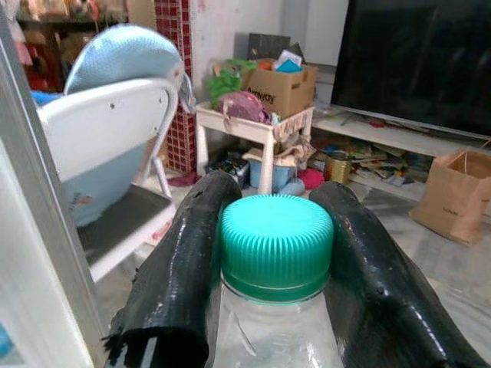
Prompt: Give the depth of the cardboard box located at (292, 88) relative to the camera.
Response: 146.8 cm

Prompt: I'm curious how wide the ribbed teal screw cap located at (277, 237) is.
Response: 2.5 cm

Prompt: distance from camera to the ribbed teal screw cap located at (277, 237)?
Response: 6.9 cm

